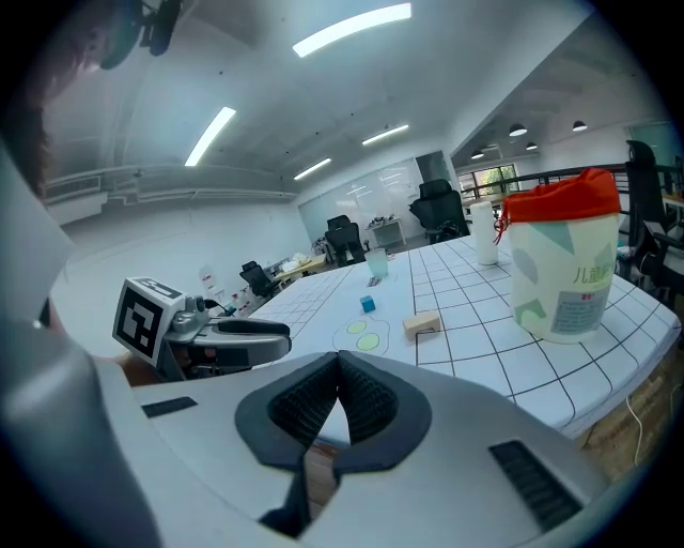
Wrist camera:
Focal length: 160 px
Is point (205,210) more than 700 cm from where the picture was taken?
No
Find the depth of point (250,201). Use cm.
394 cm
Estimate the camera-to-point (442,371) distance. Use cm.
18 cm
